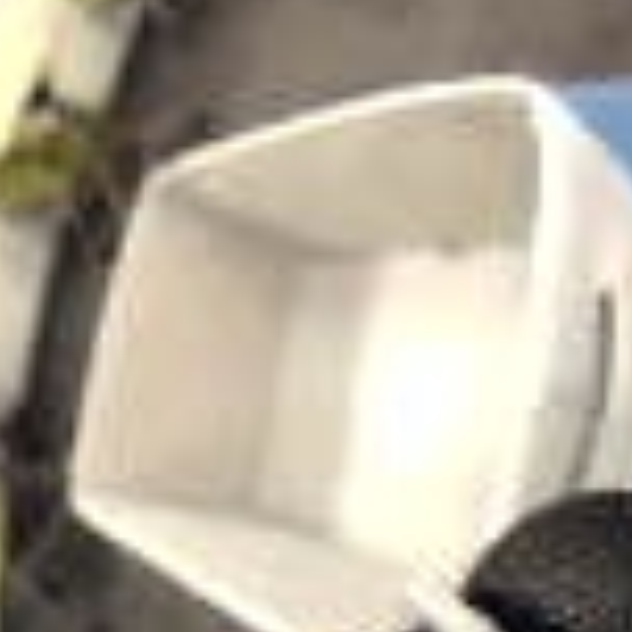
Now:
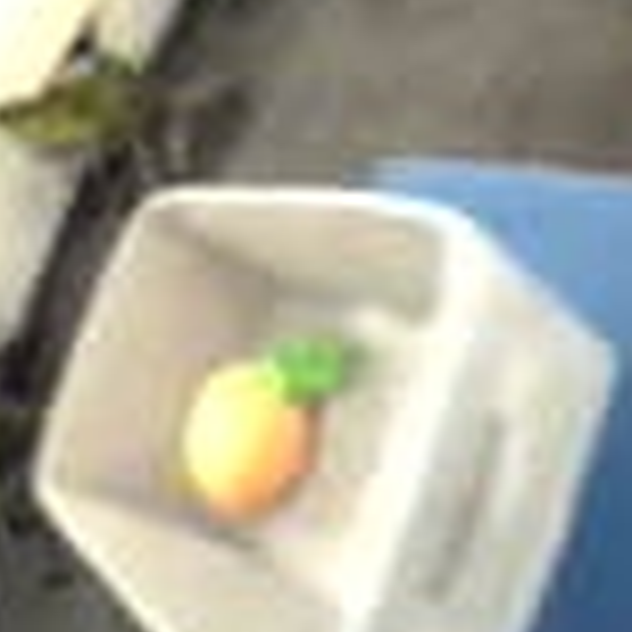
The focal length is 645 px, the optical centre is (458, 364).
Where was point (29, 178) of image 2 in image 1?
[8, 241]
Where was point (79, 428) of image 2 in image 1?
[119, 430]
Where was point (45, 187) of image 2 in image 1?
[25, 248]
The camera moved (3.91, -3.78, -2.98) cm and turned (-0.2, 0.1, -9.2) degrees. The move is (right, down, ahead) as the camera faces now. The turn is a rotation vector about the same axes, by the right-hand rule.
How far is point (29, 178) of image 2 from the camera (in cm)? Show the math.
In image 1: (8, 241)
Lens distortion: too large to triangulate
Depth ≈ 240.8 cm
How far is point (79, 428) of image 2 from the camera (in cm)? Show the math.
In image 1: (119, 430)
Lens distortion: too large to triangulate
Depth ≈ 38.1 cm
